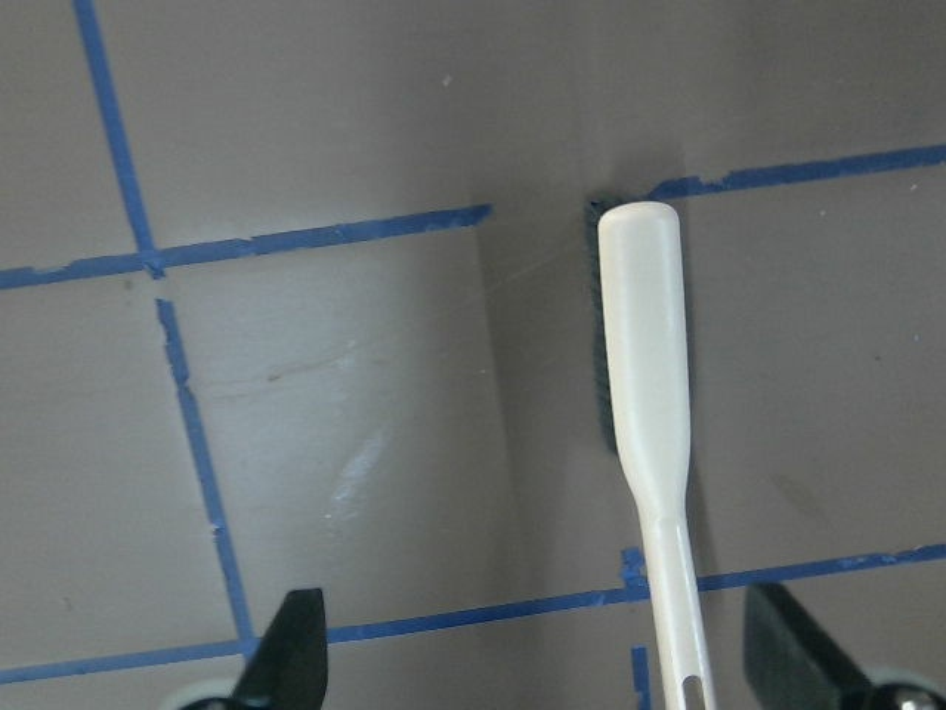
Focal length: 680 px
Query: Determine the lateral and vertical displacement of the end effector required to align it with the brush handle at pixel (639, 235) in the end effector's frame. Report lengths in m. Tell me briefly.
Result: Move 0.07 meters right and 0.10 meters up.
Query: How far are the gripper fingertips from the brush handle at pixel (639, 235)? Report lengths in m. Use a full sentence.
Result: The distance from the fingertips to the brush handle at pixel (639, 235) is 0.24 meters.
